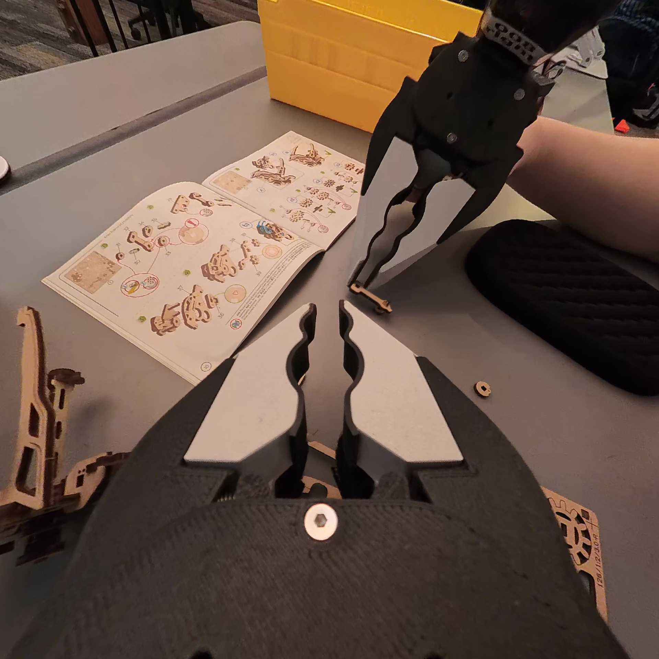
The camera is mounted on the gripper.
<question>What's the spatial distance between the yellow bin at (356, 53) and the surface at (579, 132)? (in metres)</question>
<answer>0.240</answer>
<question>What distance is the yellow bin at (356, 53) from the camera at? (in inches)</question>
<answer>12.1</answer>
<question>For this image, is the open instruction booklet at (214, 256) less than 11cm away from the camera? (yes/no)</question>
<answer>No</answer>
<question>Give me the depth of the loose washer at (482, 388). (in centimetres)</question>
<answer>19.6</answer>
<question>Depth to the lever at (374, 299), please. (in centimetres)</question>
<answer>21.1</answer>
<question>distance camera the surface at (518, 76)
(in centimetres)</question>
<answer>16.3</answer>
